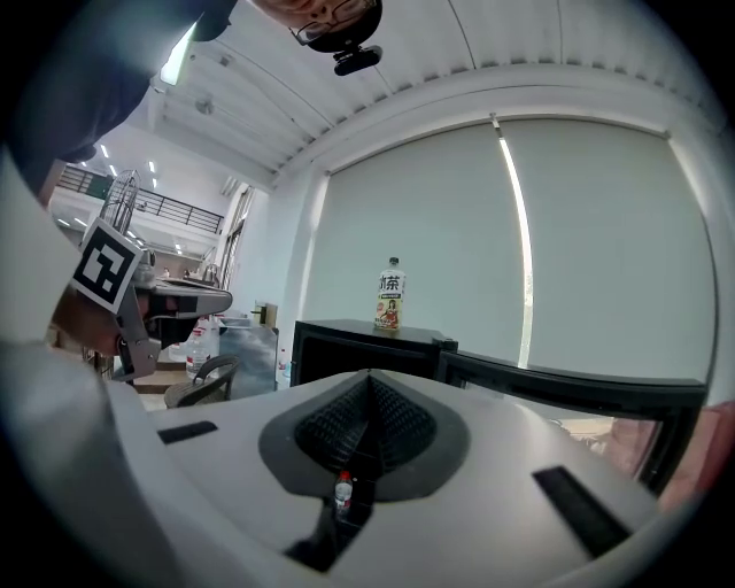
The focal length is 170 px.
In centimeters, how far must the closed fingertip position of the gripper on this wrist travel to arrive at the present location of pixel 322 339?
33.5

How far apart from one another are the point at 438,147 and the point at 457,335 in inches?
63.52

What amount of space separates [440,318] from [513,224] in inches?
31.53

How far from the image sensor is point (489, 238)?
3.227ft

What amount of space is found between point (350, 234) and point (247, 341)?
4.440ft

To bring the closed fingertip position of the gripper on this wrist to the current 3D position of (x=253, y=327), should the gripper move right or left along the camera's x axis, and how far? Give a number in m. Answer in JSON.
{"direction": "left", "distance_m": 1.010}

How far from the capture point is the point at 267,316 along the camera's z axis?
1.765 metres

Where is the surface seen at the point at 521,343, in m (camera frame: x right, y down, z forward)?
(0.887, 0.332, 0.793)

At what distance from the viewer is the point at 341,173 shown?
1.908 meters

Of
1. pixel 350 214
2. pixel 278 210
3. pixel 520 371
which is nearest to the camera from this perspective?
pixel 520 371

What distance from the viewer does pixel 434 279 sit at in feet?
3.764

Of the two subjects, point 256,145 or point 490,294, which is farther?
point 256,145

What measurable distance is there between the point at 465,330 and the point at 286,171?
3.030 m

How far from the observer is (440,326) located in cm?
107.5

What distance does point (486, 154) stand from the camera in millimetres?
1030

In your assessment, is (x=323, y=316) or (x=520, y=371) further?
(x=323, y=316)

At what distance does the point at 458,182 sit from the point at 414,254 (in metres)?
0.688

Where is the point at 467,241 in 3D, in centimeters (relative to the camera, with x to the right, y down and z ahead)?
(66.0, -30.8, 105.9)

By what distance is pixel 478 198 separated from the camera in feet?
3.439

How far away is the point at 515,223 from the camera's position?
898mm

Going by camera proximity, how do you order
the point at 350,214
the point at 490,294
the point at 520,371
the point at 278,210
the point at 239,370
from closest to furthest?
1. the point at 520,371
2. the point at 490,294
3. the point at 239,370
4. the point at 350,214
5. the point at 278,210

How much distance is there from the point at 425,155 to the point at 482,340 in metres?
1.601

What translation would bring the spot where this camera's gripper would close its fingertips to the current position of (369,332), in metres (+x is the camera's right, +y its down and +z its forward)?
(0.005, 0.058, 0.310)

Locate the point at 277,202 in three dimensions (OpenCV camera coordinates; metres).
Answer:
(-1.378, -1.258, 2.241)

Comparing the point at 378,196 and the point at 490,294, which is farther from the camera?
the point at 378,196

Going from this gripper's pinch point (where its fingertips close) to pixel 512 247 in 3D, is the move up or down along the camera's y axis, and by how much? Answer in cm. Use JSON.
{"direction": "up", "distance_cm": 30.5}

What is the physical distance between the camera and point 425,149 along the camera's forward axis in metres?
1.338
